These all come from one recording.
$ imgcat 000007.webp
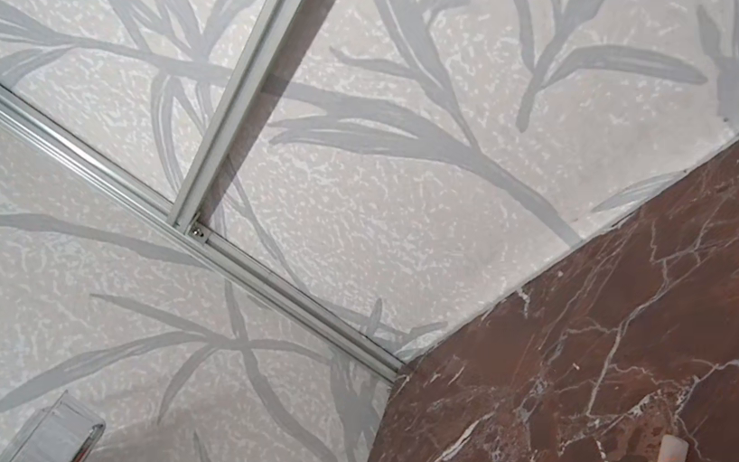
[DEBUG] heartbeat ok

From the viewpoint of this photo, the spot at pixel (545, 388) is 56 cm away.
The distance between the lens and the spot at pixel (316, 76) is 69 cm.
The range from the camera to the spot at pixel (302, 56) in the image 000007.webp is 67 cm.
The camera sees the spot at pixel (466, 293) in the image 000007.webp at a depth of 81 cm.
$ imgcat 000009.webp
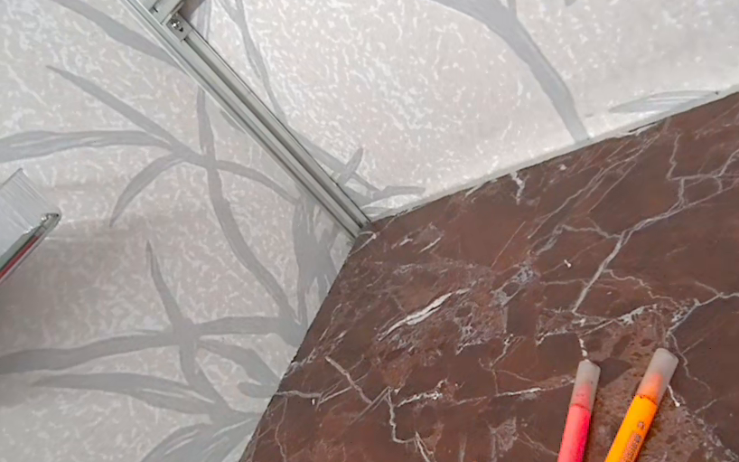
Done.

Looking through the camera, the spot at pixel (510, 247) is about 62 cm away.
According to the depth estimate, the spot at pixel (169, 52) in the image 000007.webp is 73 cm from the camera.
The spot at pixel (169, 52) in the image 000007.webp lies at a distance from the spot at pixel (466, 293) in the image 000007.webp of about 46 cm.
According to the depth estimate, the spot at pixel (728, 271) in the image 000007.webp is 44 cm from the camera.
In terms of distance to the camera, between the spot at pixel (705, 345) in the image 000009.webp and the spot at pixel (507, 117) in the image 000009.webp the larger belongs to the spot at pixel (507, 117) in the image 000009.webp.
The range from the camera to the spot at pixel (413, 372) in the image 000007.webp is 87 cm.
